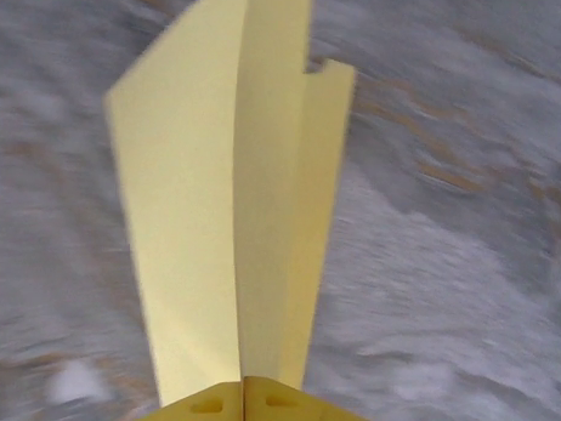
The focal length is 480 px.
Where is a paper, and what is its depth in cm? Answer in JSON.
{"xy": [227, 134], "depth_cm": 17.8}
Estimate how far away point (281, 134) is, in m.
0.18
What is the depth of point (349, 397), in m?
0.18
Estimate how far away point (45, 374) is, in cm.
18.2
